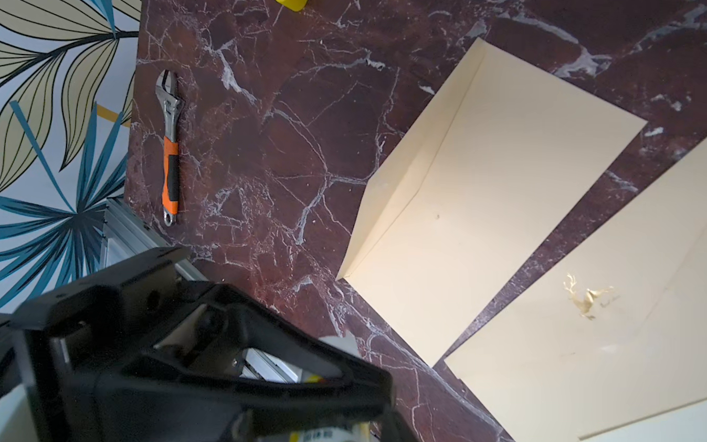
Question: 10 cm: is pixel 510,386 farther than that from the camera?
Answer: Yes

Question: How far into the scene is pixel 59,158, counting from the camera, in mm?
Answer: 525 mm.

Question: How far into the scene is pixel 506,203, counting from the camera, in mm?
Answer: I'd estimate 273 mm.

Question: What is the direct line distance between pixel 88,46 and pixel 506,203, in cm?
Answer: Roughly 61.4 cm in a straight line.

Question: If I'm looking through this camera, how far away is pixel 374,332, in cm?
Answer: I'd estimate 34.3 cm.

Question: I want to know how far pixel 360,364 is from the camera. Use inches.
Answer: Roughly 4.7 in from the viewpoint.

